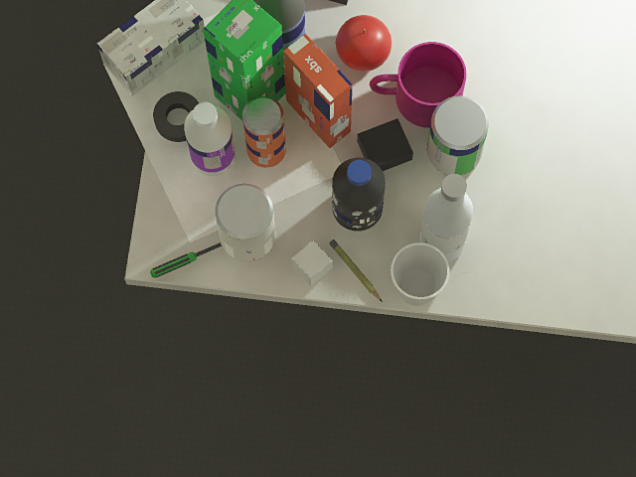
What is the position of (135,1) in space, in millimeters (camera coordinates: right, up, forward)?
(-327, 425, 3061)

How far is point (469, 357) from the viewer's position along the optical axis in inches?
112.90

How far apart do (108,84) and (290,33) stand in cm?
85.1

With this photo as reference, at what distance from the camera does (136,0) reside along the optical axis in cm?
306.1

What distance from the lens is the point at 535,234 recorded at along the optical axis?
7.430 feet

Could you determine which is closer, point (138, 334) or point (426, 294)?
point (426, 294)

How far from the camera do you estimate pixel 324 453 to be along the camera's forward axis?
2.822 metres

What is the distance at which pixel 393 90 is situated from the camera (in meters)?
2.299

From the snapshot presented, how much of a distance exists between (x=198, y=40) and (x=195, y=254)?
0.302m

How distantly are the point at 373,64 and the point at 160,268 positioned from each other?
0.395 meters

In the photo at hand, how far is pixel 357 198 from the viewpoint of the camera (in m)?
2.162

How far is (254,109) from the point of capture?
217.5 centimetres

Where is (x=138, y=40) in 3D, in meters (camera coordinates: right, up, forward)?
(-0.239, 0.264, 2.272)

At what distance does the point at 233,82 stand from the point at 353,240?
265 mm

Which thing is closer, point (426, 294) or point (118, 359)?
point (426, 294)

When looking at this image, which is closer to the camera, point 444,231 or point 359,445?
point 444,231

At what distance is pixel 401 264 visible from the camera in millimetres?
2214
